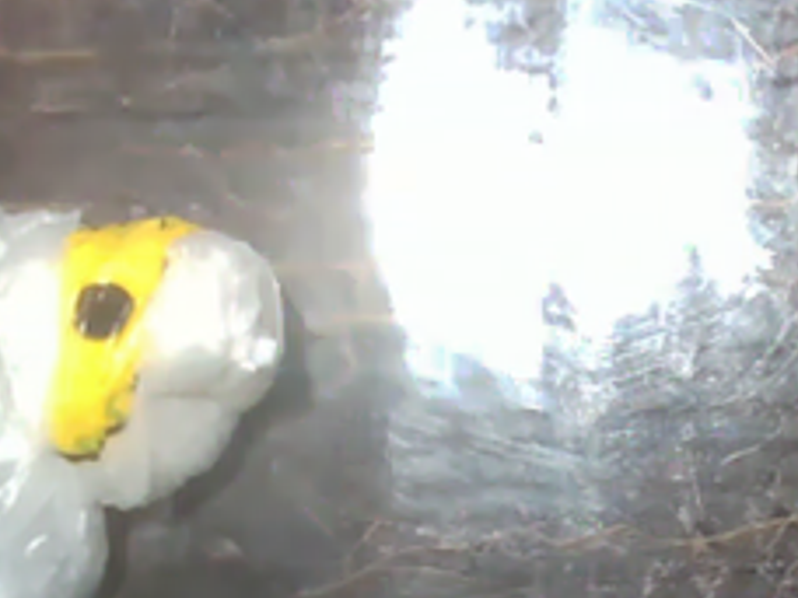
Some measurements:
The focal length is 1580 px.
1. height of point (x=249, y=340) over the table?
~5.1 centimeters
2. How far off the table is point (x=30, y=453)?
~5.2 centimeters
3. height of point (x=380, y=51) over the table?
~0.0 centimeters
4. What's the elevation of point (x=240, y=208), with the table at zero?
~0.0 centimeters
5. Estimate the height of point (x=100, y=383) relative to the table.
~6.2 centimeters
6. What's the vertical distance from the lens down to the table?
~42.2 centimeters
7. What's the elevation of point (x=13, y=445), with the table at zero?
~4.8 centimeters
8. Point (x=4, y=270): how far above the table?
~4.4 centimeters
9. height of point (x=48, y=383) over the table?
~6.0 centimeters
